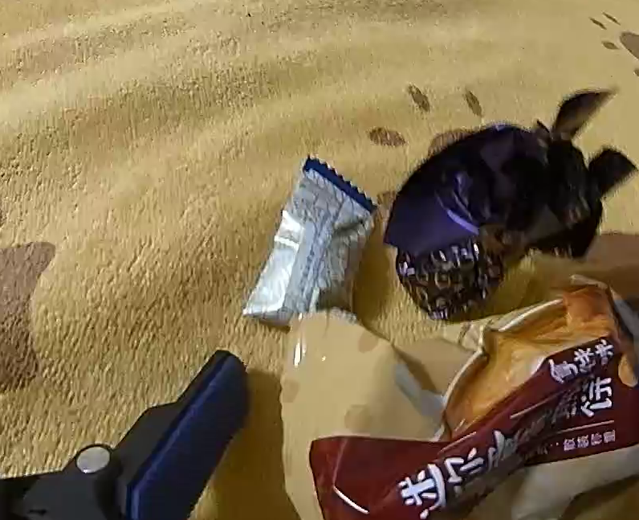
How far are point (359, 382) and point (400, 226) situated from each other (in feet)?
0.109

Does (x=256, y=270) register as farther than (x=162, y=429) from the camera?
Yes

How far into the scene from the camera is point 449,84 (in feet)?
0.620

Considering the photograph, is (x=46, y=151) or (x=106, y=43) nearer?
(x=46, y=151)

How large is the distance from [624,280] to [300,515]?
0.115 metres

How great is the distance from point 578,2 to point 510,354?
286mm

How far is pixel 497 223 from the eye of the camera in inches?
3.50

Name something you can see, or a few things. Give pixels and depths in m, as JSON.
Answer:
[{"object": "red-brown snack packet", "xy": [488, 447], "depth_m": 0.086}]

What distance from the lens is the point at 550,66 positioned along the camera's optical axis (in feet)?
0.706

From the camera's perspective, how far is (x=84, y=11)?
17.2 cm

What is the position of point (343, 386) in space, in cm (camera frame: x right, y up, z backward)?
(0.4, -2.6, -10.1)

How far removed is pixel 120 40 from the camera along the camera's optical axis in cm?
16.6

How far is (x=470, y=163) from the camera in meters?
0.088

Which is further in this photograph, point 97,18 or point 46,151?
point 97,18

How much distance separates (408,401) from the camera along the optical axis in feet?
0.319

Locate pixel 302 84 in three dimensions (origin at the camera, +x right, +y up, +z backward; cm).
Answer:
(-0.8, 6.2, -17.1)

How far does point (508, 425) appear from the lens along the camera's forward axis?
0.087 metres

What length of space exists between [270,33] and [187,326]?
0.120 meters
